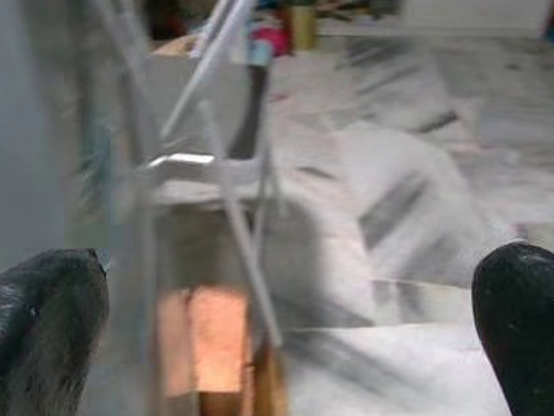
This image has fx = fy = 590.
1. Seen from the camera, which is farther off, point (x=534, y=263) or point (x=306, y=329)?
point (x=306, y=329)
2. What depth does the camera see point (x=399, y=408) at?
978mm
3. distance camera point (x=237, y=118)
948mm
